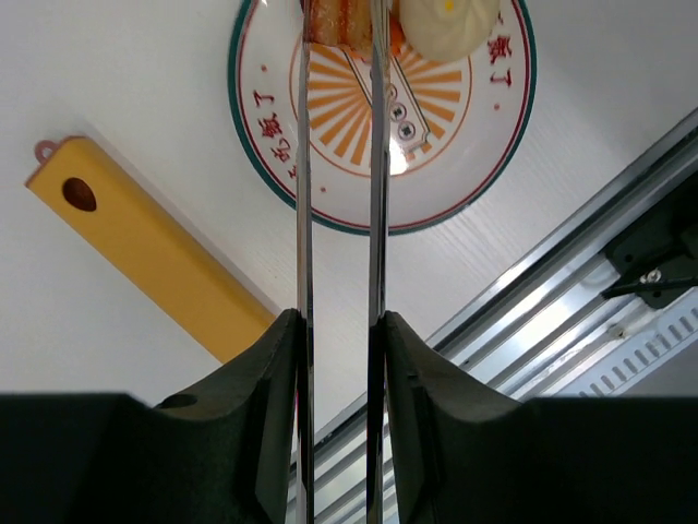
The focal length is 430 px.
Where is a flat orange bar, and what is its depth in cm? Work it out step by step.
Location: (154, 257)
Edge pixels: (120, 271), (170, 215)
Size in pixels = sqrt((170 - 120)^2 + (271 - 215)^2) = 75 px
Physical size: about 5.4 cm
Distance = focal length * physical size / size in pixels = 430 * 5.4 / 75 = 31.0 cm
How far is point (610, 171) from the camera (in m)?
0.314
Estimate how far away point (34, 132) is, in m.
0.306
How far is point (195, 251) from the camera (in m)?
0.317
